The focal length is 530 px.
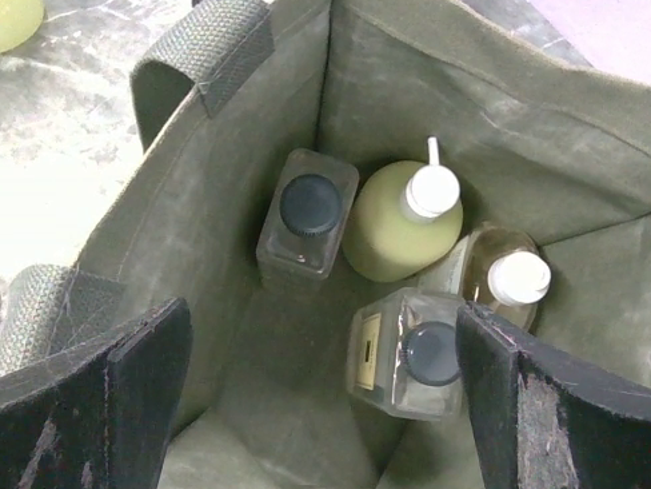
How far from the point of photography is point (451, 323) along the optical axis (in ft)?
0.989

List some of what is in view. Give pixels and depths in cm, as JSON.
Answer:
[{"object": "amber bottle", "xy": [500, 270], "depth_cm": 29.8}, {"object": "canvas bag", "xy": [507, 130], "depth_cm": 24.6}, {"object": "yellow-green pump bottle", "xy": [400, 225], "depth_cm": 35.2}]

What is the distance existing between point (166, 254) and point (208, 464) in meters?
0.099

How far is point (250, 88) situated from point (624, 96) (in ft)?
0.491

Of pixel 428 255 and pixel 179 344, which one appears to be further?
pixel 428 255

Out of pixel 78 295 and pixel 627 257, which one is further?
pixel 627 257

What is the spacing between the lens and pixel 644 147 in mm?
221

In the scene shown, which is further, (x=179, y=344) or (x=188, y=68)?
(x=188, y=68)

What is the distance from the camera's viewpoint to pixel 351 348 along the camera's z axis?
43.3 cm

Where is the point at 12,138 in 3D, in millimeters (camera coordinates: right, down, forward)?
(-275, -93, 466)

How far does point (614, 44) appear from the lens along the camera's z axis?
506mm

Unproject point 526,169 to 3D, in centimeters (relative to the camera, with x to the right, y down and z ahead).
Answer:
(11.0, -4.1, 28.4)

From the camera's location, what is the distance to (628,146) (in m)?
0.224

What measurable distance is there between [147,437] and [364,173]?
30.5cm

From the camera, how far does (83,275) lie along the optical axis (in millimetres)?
169

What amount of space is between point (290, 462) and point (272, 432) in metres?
0.029

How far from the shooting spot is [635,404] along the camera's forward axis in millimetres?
71

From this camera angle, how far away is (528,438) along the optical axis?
3.47 inches
